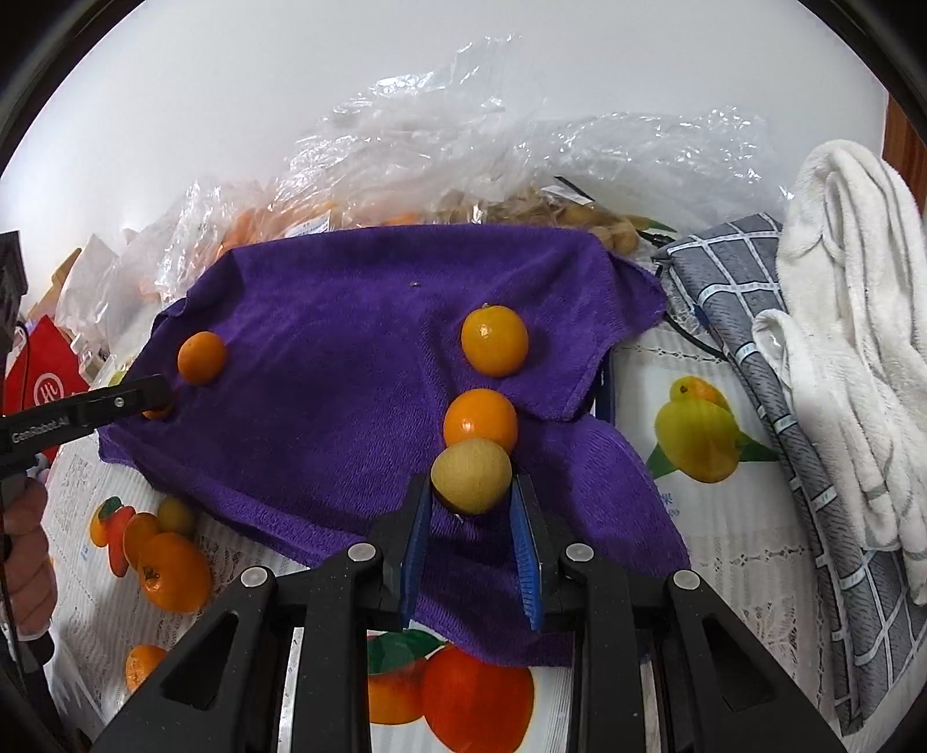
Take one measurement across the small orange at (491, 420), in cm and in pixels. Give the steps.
Actual size ~ 2.8 cm
Edges: (446, 415), (517, 423)
Size in the image = sqrt((517 - 446)**2 + (423 - 415)**2) = 71 px
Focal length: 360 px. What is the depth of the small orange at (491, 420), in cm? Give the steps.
Distance = focal length * actual size / size in the image = 360 * 2.8 / 71 = 14.2 cm
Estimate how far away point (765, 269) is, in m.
0.16
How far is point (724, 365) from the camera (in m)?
0.18
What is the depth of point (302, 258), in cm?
25.4
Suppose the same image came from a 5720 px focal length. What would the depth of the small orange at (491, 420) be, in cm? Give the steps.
Distance = focal length * actual size / size in the image = 5720 * 2.8 / 71 = 225.6 cm
